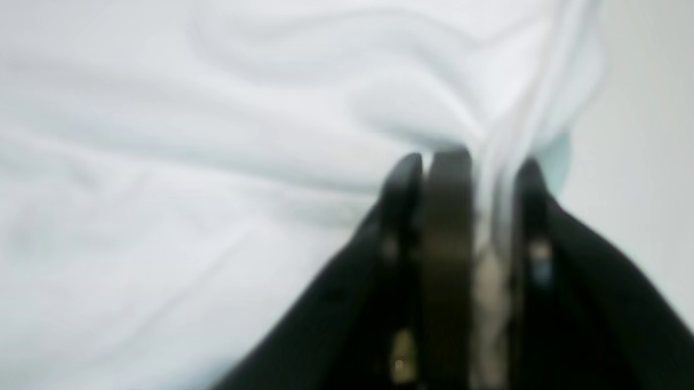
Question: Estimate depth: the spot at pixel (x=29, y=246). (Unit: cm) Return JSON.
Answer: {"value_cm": 14.5}

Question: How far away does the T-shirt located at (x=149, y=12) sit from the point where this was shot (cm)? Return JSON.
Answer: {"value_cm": 15.3}

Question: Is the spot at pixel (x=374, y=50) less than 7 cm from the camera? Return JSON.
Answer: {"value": false}

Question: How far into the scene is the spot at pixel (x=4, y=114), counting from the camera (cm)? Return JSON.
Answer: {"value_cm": 15.2}

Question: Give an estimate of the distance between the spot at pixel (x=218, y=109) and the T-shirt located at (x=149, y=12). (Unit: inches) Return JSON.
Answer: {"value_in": 1.1}

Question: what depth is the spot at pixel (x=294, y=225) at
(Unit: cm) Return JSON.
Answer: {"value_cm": 13.6}

